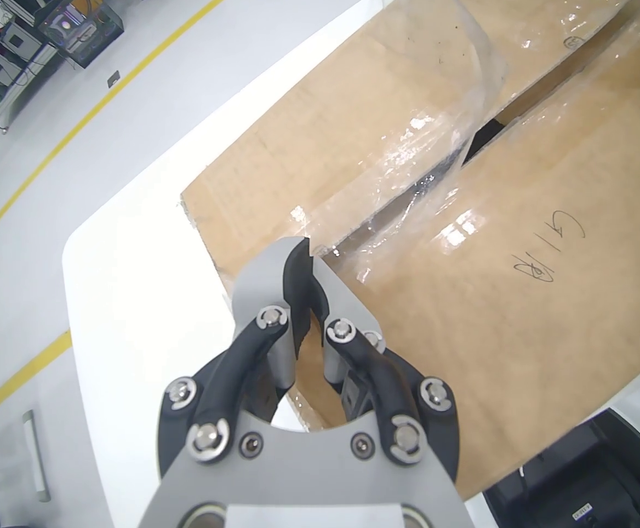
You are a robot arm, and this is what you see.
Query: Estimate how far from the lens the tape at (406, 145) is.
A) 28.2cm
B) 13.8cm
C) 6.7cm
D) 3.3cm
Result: B
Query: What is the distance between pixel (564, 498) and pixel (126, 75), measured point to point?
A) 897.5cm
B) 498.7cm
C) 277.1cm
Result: C
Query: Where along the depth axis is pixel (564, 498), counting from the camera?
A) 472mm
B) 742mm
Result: A
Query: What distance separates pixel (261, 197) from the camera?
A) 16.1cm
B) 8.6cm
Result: A
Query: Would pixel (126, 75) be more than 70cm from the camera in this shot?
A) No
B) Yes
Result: B
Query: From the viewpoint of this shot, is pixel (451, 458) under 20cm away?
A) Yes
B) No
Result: A
